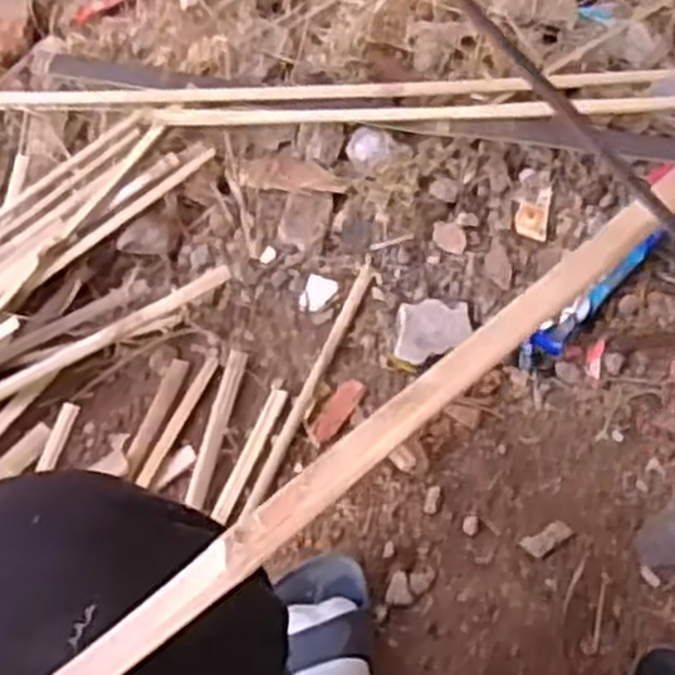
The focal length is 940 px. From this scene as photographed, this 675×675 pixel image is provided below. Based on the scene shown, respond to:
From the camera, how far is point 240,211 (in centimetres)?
90.0

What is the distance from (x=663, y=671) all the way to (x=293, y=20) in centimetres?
69.1

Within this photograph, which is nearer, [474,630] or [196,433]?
[474,630]

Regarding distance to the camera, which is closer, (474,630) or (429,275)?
(474,630)

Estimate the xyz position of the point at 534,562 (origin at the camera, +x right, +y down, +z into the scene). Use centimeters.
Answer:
(16.5, 18.7, 76.6)

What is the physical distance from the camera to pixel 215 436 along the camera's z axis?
83.5cm

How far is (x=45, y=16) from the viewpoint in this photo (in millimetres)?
1006

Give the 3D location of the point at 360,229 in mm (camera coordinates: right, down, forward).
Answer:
(24, -101, 881)

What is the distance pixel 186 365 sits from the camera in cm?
87.3

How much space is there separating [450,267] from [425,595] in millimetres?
295

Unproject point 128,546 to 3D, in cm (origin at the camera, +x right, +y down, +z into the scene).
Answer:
(-8.4, 8.6, 40.5)

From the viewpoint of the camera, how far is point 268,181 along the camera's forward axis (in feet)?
2.925

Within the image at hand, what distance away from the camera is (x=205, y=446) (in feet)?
2.727

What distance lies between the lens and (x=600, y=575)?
0.757 metres

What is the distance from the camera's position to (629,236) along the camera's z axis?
37.9 cm

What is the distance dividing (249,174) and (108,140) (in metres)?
0.137

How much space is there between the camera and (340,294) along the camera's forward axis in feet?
2.844

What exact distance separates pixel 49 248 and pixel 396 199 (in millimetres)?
313
